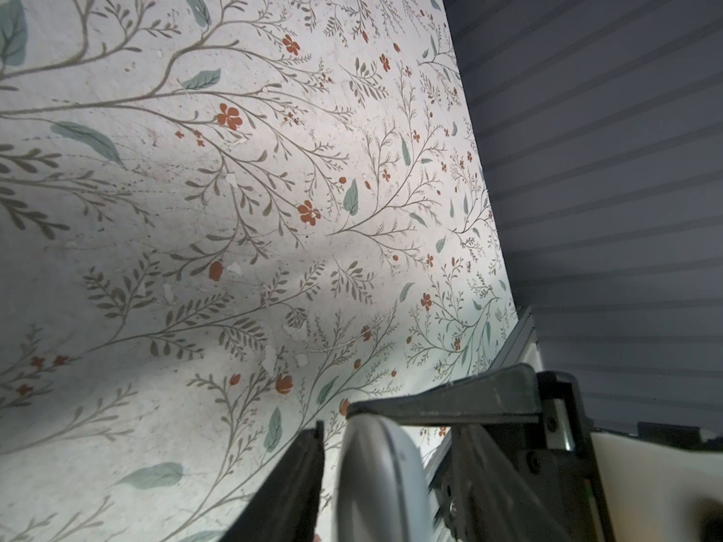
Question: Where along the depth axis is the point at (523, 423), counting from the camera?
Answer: Maybe 12.3 centimeters.

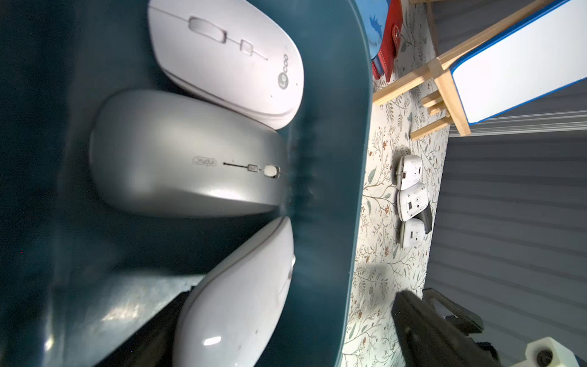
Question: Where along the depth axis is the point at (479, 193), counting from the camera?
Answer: Maybe 67.1 centimeters.

